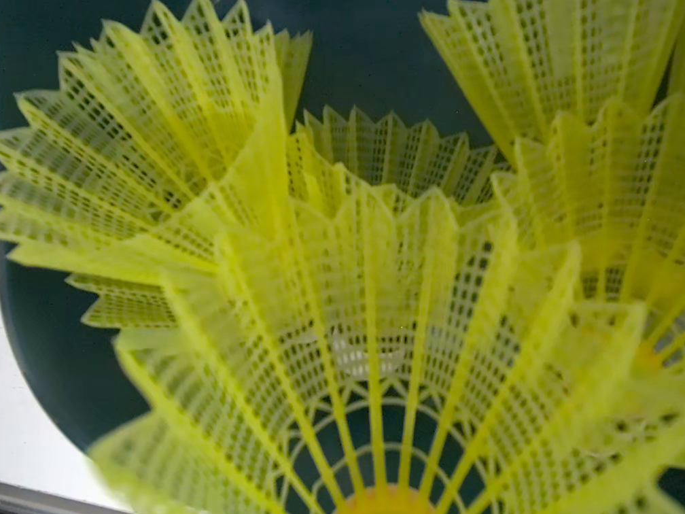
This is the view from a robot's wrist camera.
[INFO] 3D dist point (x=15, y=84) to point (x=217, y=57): 5.4 centimeters.
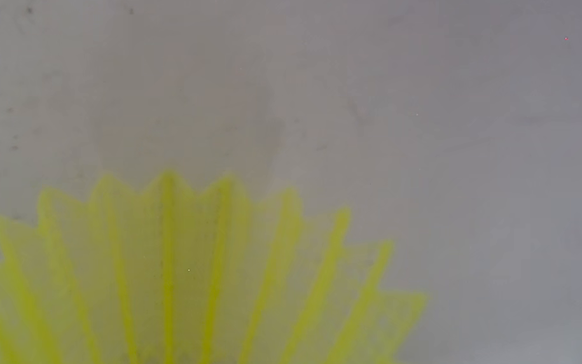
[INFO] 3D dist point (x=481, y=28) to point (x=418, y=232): 3.9 centimeters.
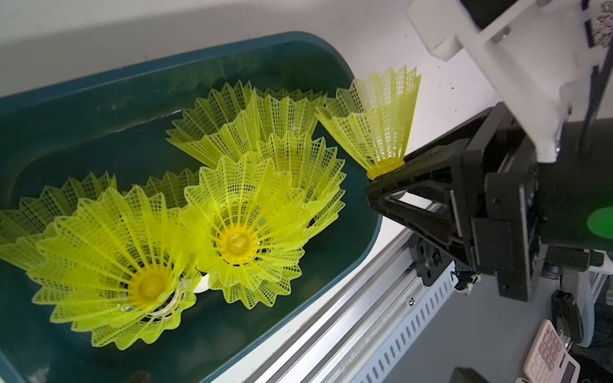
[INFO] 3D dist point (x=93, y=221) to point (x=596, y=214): 23.2 centimeters.
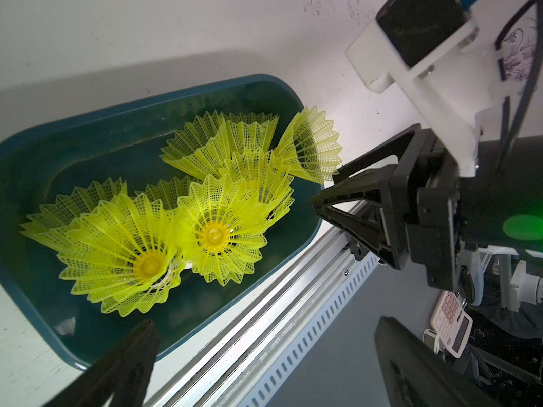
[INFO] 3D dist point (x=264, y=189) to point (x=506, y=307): 139.5 centimeters.
